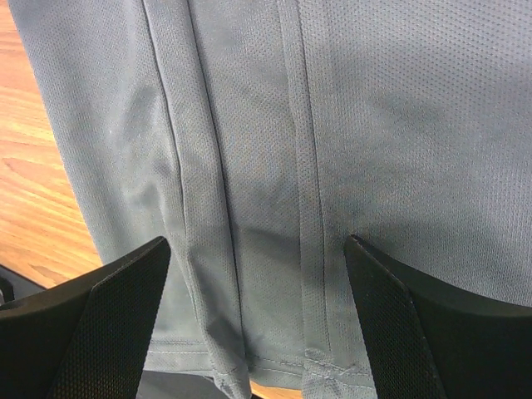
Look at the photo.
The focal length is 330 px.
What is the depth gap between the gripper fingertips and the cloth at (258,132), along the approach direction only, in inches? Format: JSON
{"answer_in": 1.5}

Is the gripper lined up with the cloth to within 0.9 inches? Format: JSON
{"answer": false}

